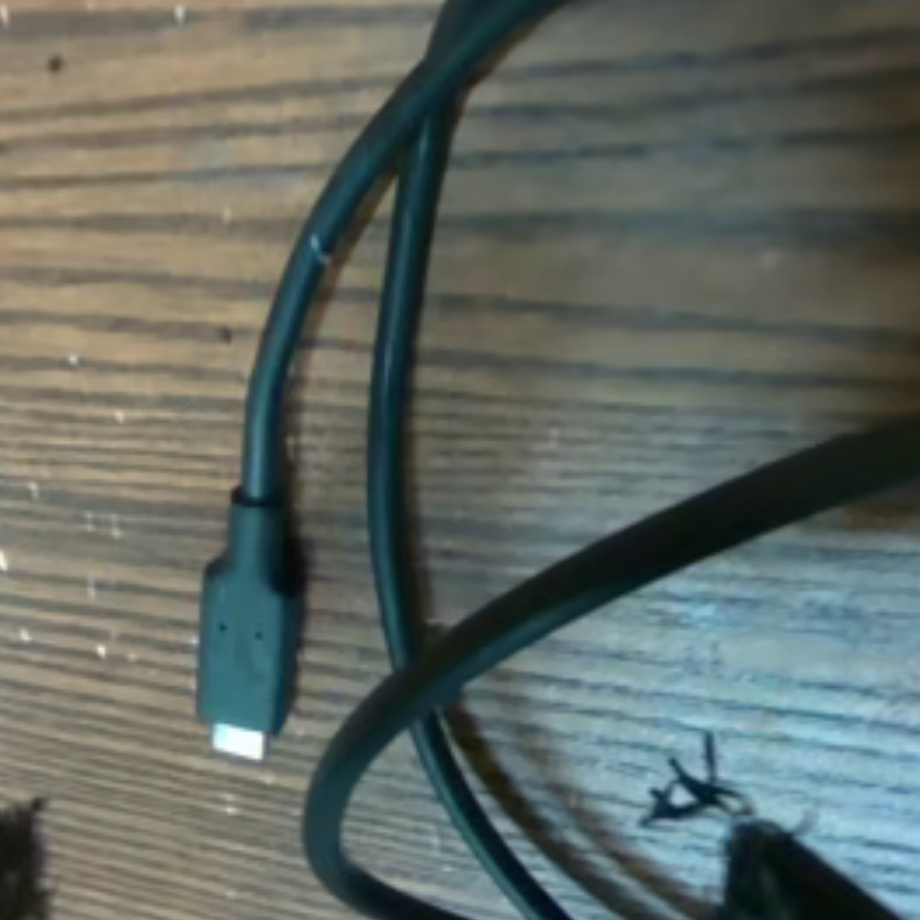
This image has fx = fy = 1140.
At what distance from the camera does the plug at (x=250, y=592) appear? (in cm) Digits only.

14.3

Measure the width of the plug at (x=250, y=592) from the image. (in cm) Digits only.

1.3

